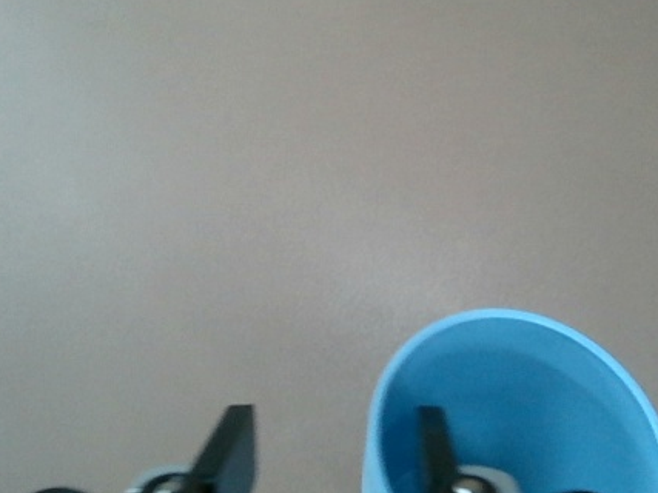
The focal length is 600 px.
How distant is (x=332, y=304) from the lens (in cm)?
30.9

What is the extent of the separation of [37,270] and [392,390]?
322mm

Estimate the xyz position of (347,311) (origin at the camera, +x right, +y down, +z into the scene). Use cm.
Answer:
(1.0, 3.3, 30.3)

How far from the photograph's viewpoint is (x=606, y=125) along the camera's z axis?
29.2 cm

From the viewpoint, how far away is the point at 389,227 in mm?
316

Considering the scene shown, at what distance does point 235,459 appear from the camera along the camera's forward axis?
143 millimetres

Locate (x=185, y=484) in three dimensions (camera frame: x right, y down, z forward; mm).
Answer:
(-28, 47, 121)

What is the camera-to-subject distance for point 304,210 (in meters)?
0.344

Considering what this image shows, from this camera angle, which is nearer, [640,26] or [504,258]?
[504,258]

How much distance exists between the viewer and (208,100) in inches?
16.71

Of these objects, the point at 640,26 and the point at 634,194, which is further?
the point at 640,26

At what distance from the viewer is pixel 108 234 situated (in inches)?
15.73

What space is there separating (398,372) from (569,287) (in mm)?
131

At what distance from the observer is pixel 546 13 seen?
1.122 ft

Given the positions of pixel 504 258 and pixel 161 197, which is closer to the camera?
pixel 504 258

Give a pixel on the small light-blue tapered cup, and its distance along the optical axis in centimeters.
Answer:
(520, 438), 19.3 centimeters

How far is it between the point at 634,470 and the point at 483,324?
55 mm

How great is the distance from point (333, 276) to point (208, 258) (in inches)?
3.28
